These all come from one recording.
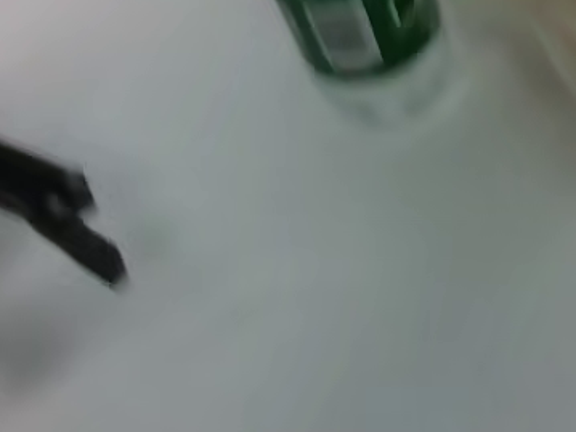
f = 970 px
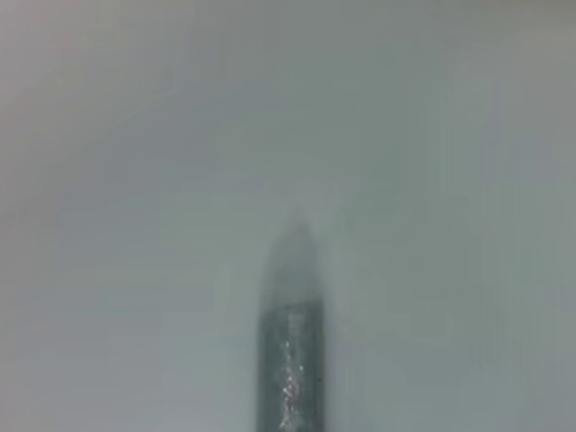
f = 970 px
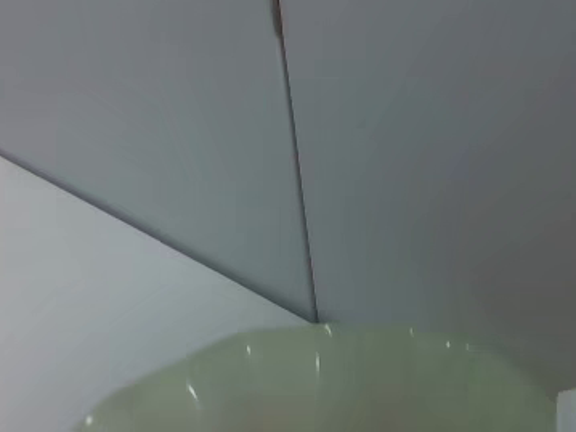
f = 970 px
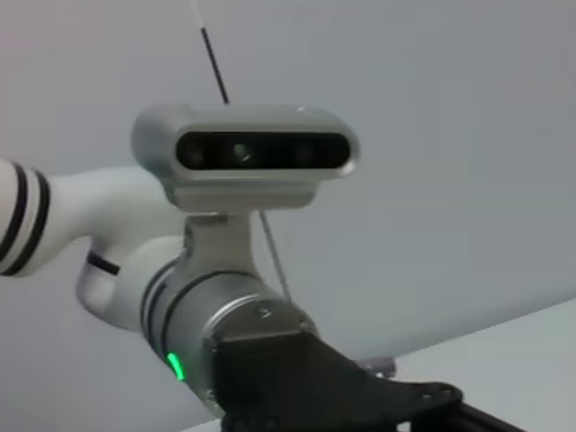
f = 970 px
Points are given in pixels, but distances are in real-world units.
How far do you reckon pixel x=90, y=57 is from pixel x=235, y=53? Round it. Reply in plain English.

Straight line: 11 centimetres.

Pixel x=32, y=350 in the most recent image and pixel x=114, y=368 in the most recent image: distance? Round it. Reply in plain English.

It comes to 7 centimetres.

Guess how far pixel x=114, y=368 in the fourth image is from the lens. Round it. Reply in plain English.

I'd estimate 83 centimetres.

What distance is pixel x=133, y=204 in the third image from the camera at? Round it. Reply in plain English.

64 centimetres or so.

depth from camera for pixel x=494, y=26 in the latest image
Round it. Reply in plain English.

Depth: 82 centimetres.

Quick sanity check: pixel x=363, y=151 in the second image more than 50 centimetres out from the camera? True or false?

False

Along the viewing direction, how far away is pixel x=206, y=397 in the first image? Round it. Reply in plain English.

I'd estimate 34 centimetres.

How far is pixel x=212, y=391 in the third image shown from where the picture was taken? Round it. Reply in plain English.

I'd say 42 centimetres.

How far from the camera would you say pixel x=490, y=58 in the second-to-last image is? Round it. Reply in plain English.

Somewhere near 36 centimetres.

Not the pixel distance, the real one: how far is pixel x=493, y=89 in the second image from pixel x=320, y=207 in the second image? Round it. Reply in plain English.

About 5 centimetres.

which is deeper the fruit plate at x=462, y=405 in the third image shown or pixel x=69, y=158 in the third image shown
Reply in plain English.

The farther one is pixel x=69, y=158 in the third image shown.

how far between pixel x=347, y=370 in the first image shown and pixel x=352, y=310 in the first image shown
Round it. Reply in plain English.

Roughly 2 centimetres in a straight line.

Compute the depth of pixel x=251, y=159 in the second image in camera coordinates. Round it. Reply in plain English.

The camera is 23 centimetres from pixel x=251, y=159 in the second image.

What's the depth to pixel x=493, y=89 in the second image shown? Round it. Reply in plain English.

About 23 centimetres from the camera.

